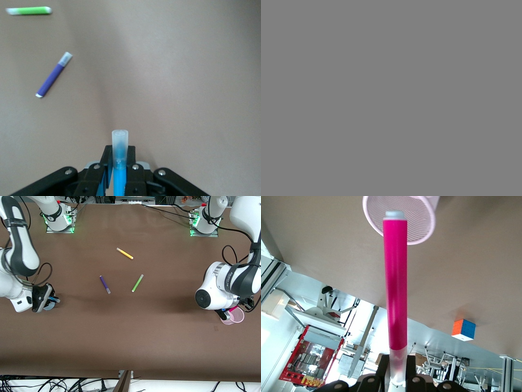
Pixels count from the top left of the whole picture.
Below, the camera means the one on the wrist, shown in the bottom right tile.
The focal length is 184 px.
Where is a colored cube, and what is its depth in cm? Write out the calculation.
Pixel: (464, 329)
Edge pixels: (452, 327), (474, 332)
Apparent size = sqrt((474 - 452)^2 + (332 - 327)^2) = 23 px
Real size: about 8.2 cm
Distance = focal length * real size / apparent size = 184 * 8.2 / 23 = 65.6 cm
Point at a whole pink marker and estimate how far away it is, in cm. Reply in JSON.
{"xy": [396, 285], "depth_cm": 11.8}
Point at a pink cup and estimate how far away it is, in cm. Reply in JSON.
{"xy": [420, 226], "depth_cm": 24.8}
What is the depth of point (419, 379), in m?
0.117
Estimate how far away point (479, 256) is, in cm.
36.9
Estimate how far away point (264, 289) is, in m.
0.634
